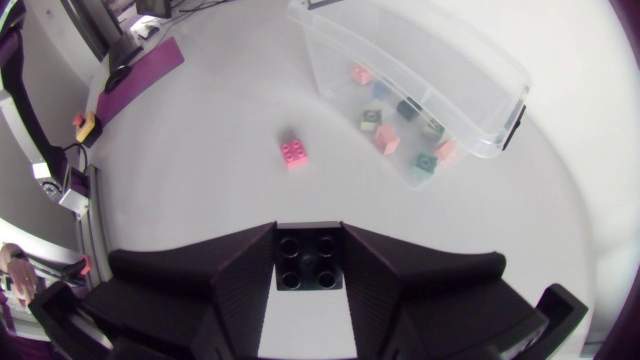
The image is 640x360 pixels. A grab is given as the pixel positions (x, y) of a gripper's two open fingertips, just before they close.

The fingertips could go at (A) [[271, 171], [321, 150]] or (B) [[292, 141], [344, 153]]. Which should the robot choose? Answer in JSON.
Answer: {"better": "A", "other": "slips"}

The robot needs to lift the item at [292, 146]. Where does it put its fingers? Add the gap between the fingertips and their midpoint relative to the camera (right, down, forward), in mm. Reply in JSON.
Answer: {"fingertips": [[278, 163], [310, 149]], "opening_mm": 52, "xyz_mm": [-24, -17, 329]}

